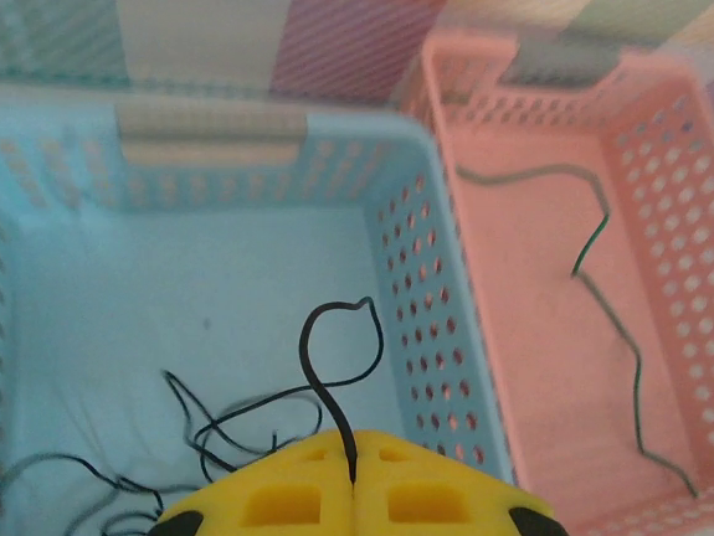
Which is farther from the spot the photo was taken from, the spot at column 246, row 207 or the spot at column 185, row 495? Answer in a sentence. Answer: The spot at column 246, row 207 is the farther one.
How far from the pink basket located at column 704, row 221 is the spot at column 185, row 495? Tell me briefly. Answer: Roughly 359 mm.
Is the pink basket located at column 704, row 221 or is the blue basket located at column 425, row 283 the farther one from the camera? Answer in a sentence. Answer: My answer is the pink basket.
camera to the spot at column 374, row 326 distance pls
Answer in a sentence. Answer: I'd estimate 289 mm.
